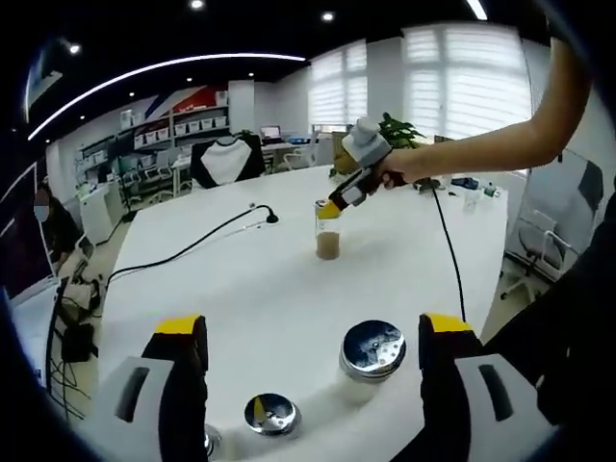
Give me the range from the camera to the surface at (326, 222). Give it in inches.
about 16in
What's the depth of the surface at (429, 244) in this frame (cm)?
about 48cm
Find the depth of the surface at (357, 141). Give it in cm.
about 31cm
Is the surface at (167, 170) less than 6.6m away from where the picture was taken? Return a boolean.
true
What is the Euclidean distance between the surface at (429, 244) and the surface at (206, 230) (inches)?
about 26in
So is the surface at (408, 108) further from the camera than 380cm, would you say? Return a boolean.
false
